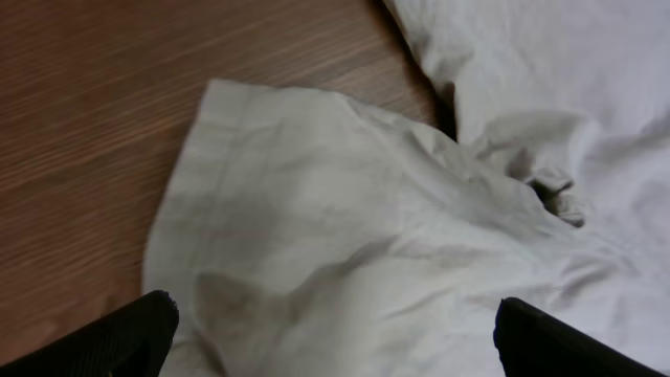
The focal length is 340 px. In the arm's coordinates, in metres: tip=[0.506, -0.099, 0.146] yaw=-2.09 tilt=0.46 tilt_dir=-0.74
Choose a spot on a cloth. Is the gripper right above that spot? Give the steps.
Cloth: at (348, 240)
Where the gripper would land: (312, 235)
Error right in the image ≈ 0.025 m
Error up in the image ≈ -0.004 m
Image right, in the arm's axes = (cos(yaw), sin(yaw)) = (cos(-2.09), sin(-2.09)) = (-0.496, -0.868)
Image up, in the arm's axes = (-sin(yaw), cos(yaw)) = (0.868, -0.496)
Move = error right × image right + error up × image up = 0.025 × (-0.496, -0.868) + (-0.004) × (0.868, -0.496) = (-0.016, -0.020) m
Target = tip + move = (0.506, -0.099) + (-0.016, -0.020) = (0.490, -0.119) m
Length of the move = √((-0.016)² + (-0.020)²) = 0.026 m
Lined up (within 0.02 m)? 0.026 ≥ 0.02, so no
